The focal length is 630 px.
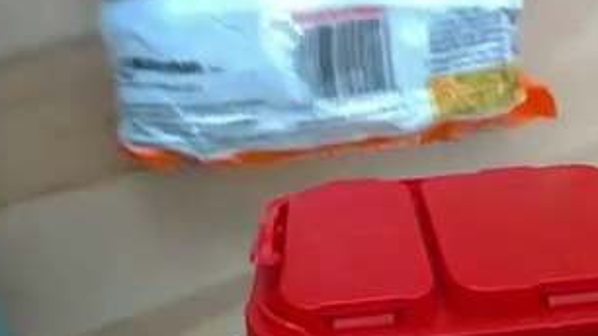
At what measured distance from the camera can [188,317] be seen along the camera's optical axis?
8.76 inches

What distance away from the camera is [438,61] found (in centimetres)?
18.9

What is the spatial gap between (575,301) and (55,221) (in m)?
0.175

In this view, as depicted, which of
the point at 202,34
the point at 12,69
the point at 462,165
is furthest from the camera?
the point at 462,165

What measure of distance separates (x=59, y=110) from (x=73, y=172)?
0.019 meters

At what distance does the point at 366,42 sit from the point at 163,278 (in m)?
0.103

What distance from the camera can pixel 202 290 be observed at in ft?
0.727

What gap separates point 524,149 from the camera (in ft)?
0.759

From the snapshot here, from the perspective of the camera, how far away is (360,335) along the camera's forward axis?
7.7cm

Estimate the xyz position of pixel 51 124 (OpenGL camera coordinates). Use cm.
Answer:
(-7.2, 1.2, -20.7)

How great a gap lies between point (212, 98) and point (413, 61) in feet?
0.191

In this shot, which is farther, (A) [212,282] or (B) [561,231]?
(A) [212,282]

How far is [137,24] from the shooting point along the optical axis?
175mm

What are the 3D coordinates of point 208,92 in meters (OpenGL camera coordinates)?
(-0.023, 0.019, -0.175)

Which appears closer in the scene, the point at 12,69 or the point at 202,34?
the point at 202,34

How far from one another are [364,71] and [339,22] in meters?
0.015

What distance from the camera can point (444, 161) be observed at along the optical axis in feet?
0.746

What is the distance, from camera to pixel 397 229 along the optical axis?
92mm

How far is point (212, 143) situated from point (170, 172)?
3.9cm

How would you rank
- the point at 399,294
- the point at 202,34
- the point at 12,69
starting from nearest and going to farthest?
the point at 399,294, the point at 202,34, the point at 12,69

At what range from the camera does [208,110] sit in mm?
177

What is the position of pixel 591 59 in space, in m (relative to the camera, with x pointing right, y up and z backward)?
(0.110, 0.042, -0.230)
